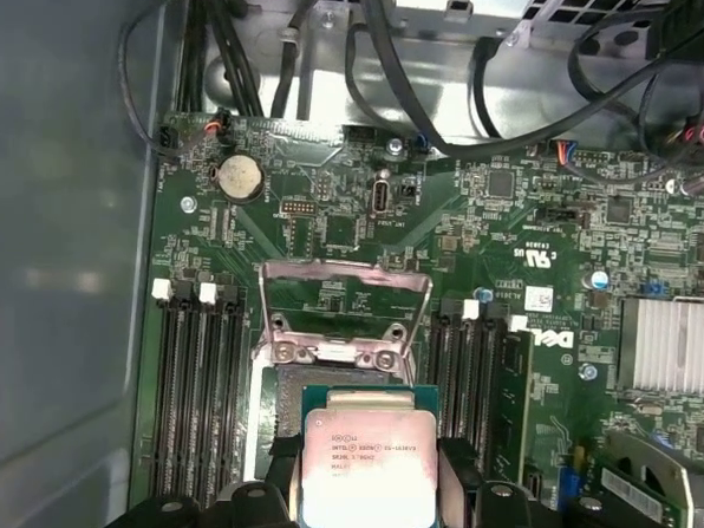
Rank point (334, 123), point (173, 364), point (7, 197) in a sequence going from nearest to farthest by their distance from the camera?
point (7, 197)
point (173, 364)
point (334, 123)

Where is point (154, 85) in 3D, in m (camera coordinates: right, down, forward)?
(-0.091, -0.082, 0.215)

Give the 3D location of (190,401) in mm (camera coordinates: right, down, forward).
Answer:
(-75, 64, 215)

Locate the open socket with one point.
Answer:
(323,378)

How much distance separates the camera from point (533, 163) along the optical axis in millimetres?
227

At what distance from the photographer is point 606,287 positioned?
0.738 feet

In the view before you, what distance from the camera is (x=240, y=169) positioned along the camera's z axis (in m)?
0.216

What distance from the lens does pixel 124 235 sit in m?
0.197

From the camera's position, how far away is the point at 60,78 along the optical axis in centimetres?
14.2

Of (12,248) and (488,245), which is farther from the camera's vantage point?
(488,245)

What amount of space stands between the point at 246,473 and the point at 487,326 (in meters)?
0.131

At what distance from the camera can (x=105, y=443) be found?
0.193 m

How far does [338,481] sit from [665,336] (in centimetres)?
16.9

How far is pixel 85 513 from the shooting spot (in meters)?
0.182

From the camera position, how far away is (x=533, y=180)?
0.743ft

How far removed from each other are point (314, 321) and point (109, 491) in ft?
0.388

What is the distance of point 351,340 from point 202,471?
9.3 centimetres

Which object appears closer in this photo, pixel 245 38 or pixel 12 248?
pixel 12 248
